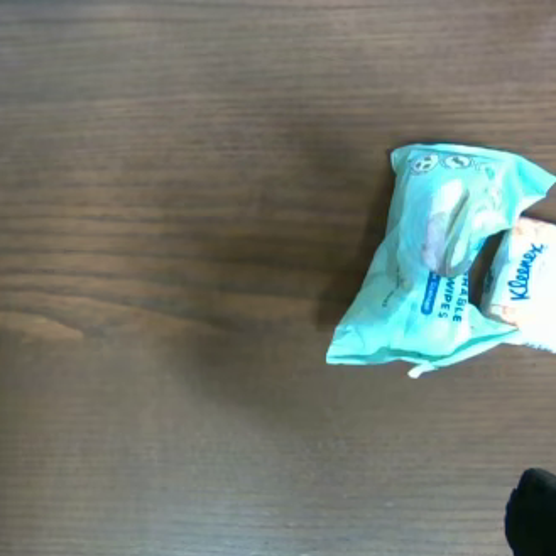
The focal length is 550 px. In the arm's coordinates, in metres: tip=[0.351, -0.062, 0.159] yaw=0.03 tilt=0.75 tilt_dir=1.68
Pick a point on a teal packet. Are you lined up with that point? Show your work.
Teal packet: pixel (413, 321)
Going straight down, the gripper lands at: (265, 482)
Error right in the image ≈ 0.062 m
Error up in the image ≈ 0.064 m
Image right, in the arm's axes = (cos(yaw), sin(yaw)) = (cos(0.03), sin(0.03)) = (1.000, 0.030)
Image up, in the arm's axes = (-sin(yaw), cos(yaw)) = (-0.030, 1.000)
Move = error right × image right + error up × image up = 0.062 × (1.000, 0.030) + 0.064 × (-0.030, 1.000) = (0.060, 0.066) m
Target = tip + move = (0.351, -0.062) + (0.060, 0.066) = (0.411, 0.004) m
Distance to move = √(0.060² + 0.066²) = 0.089 m
Lined up (within 0.02 m)? 0.089 ≥ 0.02, so no
